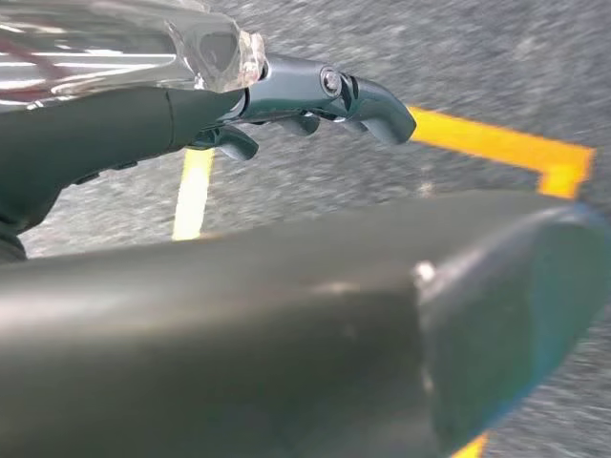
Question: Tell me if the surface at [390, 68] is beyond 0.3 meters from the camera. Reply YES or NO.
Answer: YES

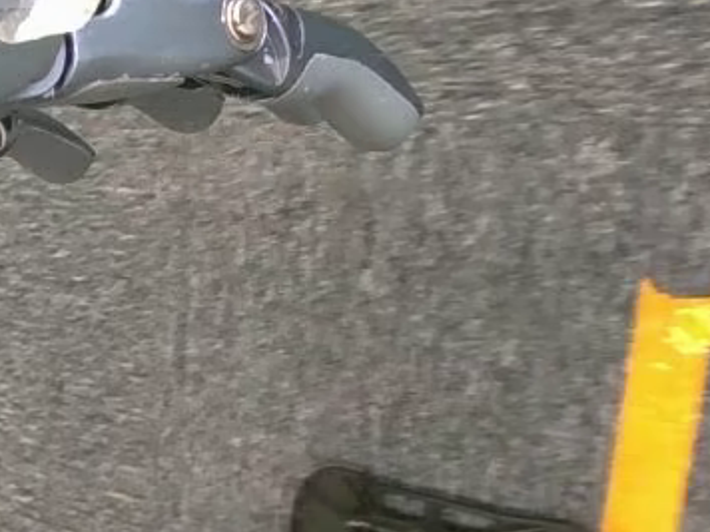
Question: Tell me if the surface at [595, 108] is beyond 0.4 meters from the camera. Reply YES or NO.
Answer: YES

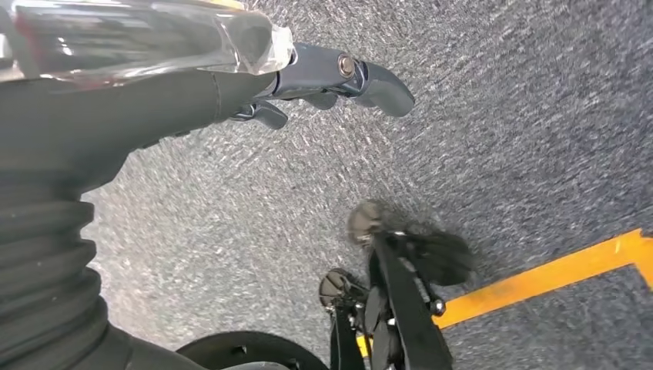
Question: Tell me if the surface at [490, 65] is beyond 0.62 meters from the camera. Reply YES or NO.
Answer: NO

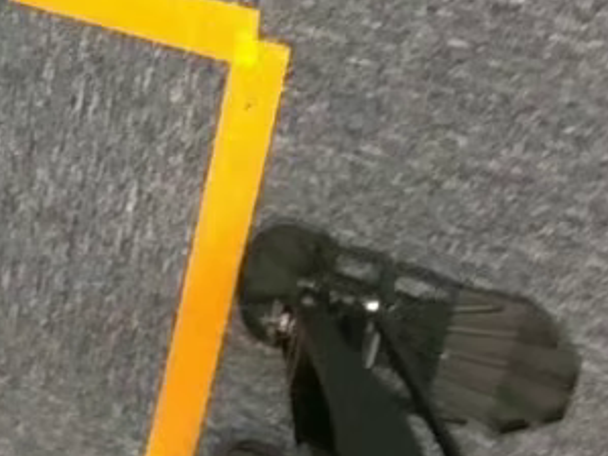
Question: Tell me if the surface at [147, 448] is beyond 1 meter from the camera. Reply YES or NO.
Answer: NO

